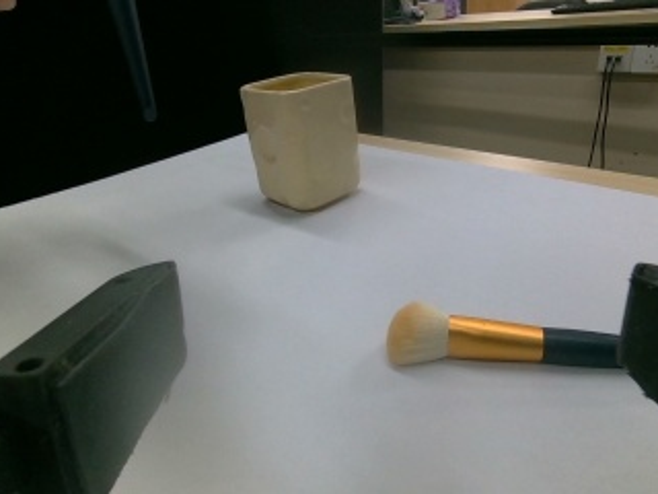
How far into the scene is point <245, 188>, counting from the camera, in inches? 19.3 in
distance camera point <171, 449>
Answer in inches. 8.0 in
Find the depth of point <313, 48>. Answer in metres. 1.152 m
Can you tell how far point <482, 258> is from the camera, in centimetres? 30.5 cm
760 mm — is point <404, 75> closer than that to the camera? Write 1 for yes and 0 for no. 0
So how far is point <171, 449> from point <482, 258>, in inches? 8.7 in
